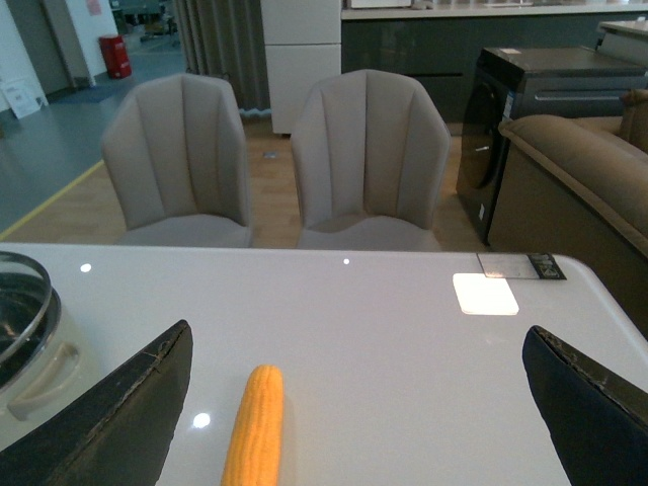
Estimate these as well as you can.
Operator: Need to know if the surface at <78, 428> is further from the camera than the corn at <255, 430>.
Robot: nope
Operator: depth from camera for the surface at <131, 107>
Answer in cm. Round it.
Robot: It's 117 centimeters away.
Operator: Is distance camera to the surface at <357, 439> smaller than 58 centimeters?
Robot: yep
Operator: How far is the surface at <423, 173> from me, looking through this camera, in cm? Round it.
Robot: Approximately 117 centimeters.
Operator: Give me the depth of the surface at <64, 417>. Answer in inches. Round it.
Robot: 3 inches or so.
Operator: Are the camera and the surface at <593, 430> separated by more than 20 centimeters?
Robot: nope
